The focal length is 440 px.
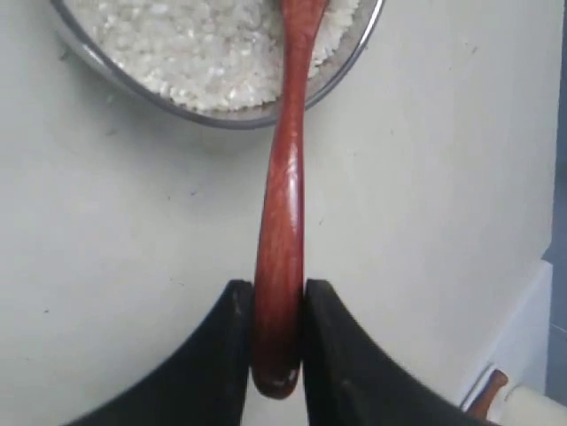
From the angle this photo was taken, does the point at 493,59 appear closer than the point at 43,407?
No

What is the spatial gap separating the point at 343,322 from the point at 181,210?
0.148 metres

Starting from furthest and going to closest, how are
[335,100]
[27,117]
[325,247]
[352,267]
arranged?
[352,267], [325,247], [335,100], [27,117]

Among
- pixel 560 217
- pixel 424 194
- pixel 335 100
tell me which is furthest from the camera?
pixel 560 217

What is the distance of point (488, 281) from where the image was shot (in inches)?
22.99

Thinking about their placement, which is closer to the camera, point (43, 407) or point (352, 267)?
point (43, 407)

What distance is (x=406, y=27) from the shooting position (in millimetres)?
304

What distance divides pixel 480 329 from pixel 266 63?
0.591m

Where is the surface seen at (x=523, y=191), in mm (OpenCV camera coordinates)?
(309, -5, 567)

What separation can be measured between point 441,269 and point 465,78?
7.94 inches

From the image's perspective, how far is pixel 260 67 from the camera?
0.162 meters

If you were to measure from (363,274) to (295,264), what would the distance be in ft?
0.881

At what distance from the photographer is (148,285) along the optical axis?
0.225 meters

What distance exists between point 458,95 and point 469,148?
0.068 meters

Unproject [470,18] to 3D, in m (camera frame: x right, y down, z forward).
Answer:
(0.152, -0.143, 0.356)

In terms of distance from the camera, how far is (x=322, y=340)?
8.6 cm

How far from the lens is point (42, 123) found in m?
0.169

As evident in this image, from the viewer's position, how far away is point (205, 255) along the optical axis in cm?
24.4

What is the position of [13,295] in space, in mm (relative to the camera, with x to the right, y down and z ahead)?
(-110, 41, 181)

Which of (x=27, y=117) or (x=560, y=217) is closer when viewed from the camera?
(x=27, y=117)

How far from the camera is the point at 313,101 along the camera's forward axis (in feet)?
0.553

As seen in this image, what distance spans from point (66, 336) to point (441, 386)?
525 mm

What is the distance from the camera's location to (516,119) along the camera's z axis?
483 mm
